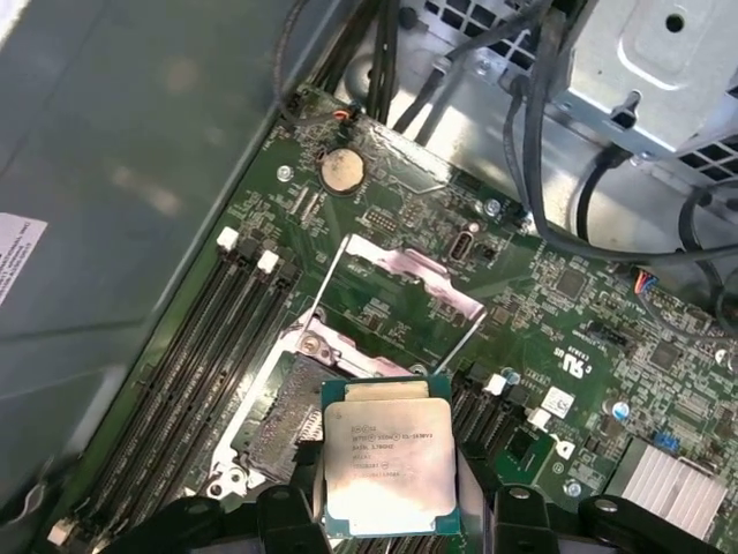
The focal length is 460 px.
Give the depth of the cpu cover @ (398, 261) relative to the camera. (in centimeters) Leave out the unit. 22.0
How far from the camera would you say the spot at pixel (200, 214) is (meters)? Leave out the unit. 0.203
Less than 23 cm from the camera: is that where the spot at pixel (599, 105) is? yep
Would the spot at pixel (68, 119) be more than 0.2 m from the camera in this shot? nope
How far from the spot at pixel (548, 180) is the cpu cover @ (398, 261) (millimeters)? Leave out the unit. 92
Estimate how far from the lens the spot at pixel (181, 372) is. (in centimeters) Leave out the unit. 21.3
